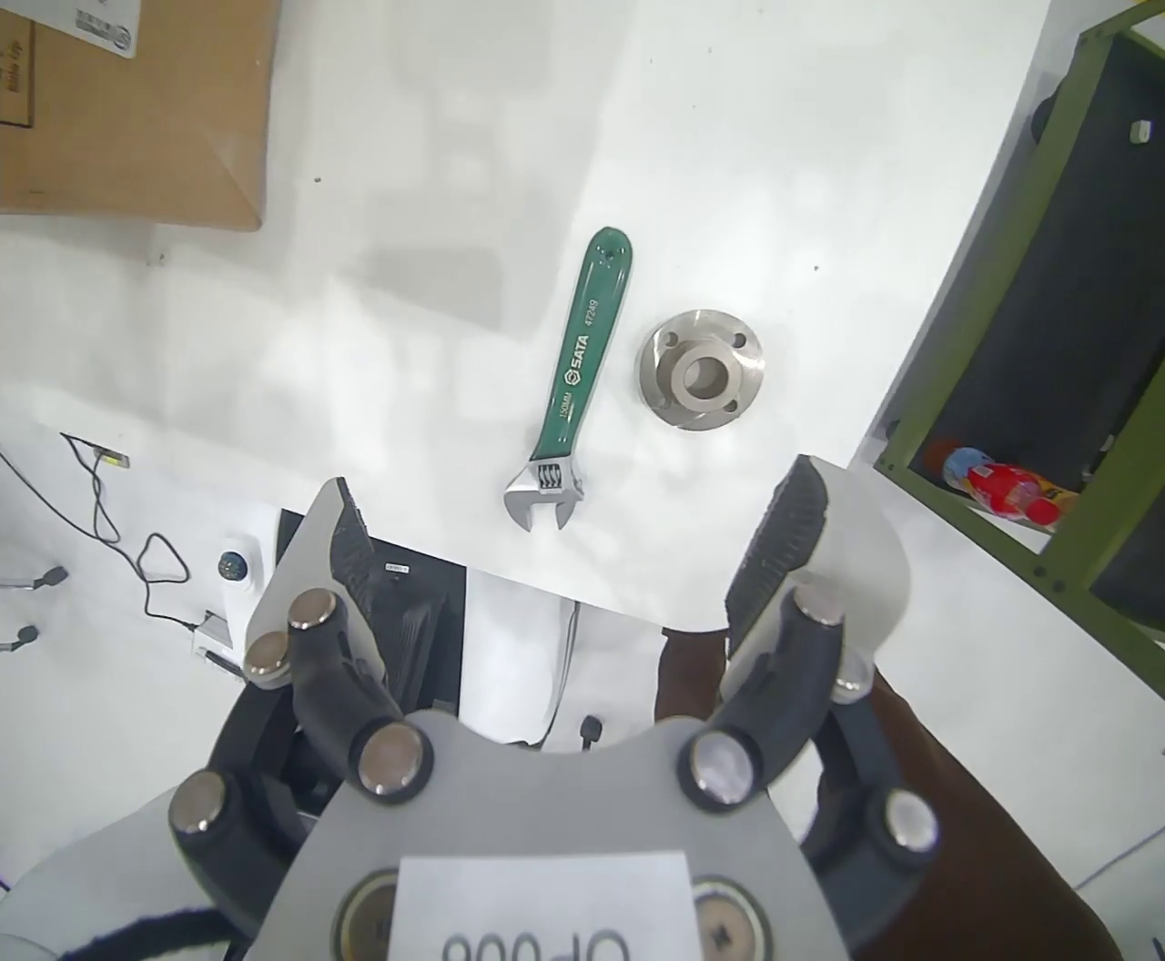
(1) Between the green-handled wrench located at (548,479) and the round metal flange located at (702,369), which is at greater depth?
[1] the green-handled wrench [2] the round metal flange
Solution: 1
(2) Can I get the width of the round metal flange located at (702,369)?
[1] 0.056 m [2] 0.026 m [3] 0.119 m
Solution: 1
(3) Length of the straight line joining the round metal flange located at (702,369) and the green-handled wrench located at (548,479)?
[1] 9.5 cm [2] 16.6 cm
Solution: 1
